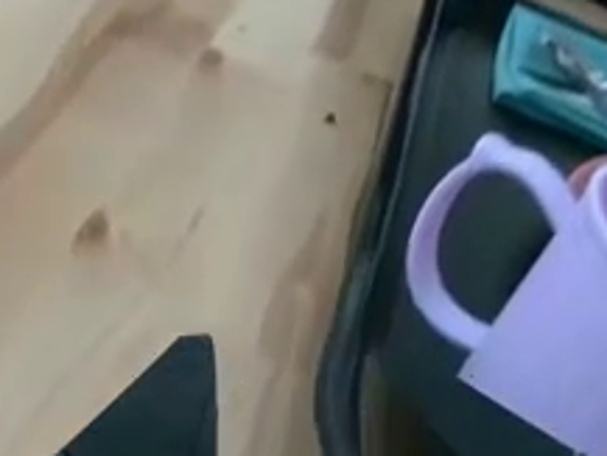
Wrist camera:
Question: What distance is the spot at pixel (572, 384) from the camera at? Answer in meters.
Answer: 0.220m

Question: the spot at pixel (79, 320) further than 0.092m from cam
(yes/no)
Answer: Yes

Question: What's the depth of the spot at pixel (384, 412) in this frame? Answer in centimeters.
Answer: 9.6cm

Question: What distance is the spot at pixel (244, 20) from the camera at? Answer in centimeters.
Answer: 36.0cm

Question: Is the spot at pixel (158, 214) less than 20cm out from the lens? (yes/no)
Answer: No

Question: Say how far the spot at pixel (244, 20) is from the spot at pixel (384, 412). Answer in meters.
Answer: 0.285m

